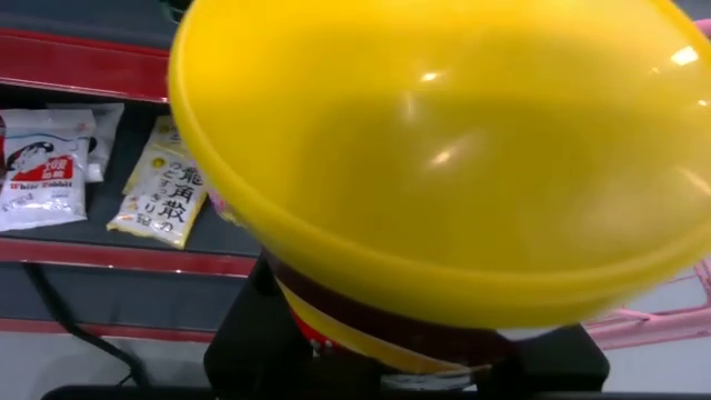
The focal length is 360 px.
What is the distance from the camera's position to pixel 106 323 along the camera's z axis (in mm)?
928

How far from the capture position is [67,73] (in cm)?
27.5

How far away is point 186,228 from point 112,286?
0.517 meters

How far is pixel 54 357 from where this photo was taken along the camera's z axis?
36.13 inches

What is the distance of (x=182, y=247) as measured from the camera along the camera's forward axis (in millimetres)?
626

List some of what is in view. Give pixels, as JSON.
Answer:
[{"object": "yellow-lidded can", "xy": [446, 145]}, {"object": "pink cart", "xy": [667, 322]}]

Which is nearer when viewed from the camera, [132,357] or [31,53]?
[31,53]

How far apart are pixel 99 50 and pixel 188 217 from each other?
0.412 metres

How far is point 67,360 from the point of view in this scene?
917mm

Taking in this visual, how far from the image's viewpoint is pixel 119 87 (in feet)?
0.924

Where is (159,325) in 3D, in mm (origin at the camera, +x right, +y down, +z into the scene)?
(-506, 319, 941)

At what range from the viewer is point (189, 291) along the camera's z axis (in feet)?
3.234

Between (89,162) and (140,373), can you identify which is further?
(140,373)

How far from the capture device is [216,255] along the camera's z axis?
63.4cm

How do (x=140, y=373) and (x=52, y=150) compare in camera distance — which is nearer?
(x=52, y=150)

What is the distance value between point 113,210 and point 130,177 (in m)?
0.071

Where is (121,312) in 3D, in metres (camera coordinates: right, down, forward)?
(-0.604, 0.287, 0.941)

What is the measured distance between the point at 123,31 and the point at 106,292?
3.013 ft
